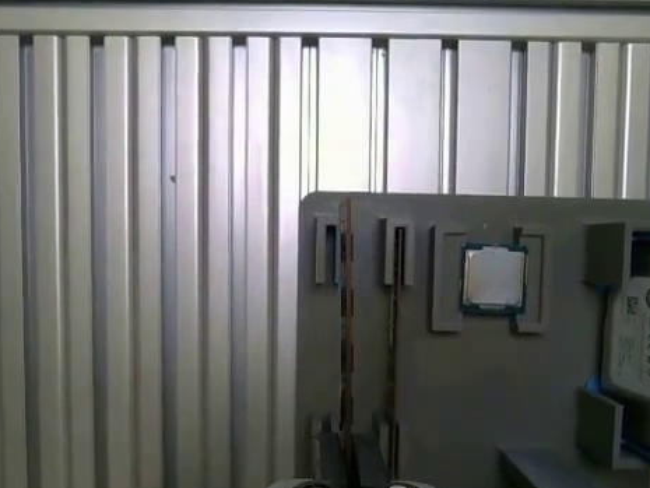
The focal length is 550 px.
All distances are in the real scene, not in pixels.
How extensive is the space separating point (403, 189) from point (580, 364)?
0.14 m

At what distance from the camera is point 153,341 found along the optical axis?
310 mm

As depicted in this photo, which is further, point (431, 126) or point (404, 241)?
point (431, 126)

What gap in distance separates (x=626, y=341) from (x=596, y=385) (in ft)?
0.12

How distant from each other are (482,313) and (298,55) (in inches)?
7.01

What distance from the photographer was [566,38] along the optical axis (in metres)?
0.32

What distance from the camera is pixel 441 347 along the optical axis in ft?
1.02

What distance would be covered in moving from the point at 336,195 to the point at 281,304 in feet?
0.23

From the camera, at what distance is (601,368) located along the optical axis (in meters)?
0.32

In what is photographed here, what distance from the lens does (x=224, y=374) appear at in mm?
311

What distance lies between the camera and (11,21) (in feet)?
1.02

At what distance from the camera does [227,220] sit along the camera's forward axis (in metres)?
0.31

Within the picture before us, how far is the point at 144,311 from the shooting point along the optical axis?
310 mm

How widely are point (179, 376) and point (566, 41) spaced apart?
291mm

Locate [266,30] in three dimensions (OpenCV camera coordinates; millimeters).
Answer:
(-33, -119, 315)

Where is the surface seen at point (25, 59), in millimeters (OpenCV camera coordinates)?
(-170, -104, 312)

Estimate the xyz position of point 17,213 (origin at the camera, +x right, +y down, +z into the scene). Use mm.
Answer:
(-174, -18, 307)

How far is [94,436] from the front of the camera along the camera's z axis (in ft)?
1.01

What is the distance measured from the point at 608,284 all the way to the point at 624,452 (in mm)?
87
